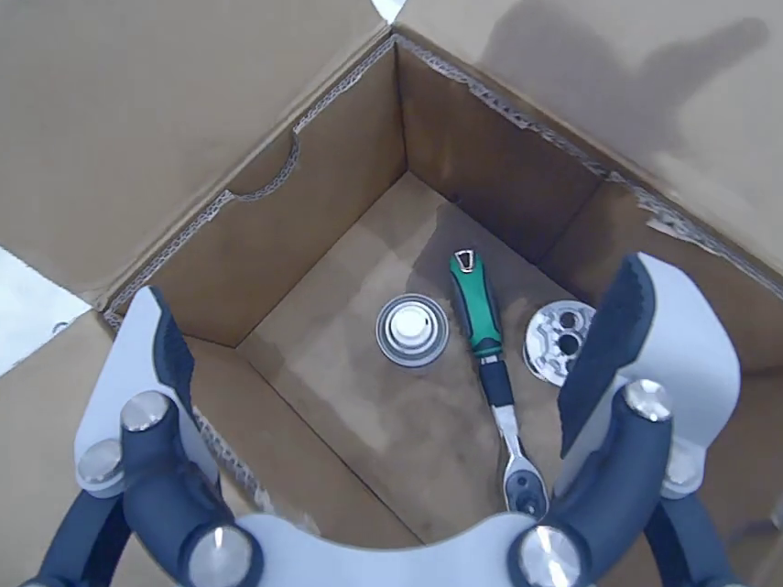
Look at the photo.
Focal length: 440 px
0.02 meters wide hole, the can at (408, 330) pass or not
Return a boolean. False
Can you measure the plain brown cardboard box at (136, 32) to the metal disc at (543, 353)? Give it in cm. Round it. 29 centimeters.
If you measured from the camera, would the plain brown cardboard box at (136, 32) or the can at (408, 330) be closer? The plain brown cardboard box.
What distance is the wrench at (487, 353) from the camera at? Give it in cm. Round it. 33 centimeters.
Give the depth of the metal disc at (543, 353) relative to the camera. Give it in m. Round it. 0.29 meters.
